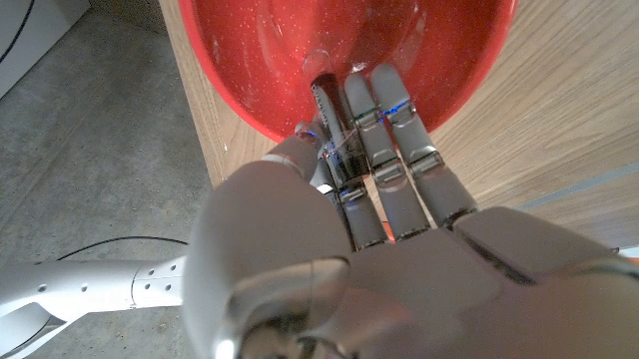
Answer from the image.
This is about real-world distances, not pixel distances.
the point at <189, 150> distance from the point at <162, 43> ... 21 in
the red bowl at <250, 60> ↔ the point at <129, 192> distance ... 36 in
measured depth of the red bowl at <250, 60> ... 6 in
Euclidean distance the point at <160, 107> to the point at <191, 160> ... 10 in
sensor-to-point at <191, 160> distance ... 36 in
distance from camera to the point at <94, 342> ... 25 in
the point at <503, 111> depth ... 8 in
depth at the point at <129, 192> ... 31 in
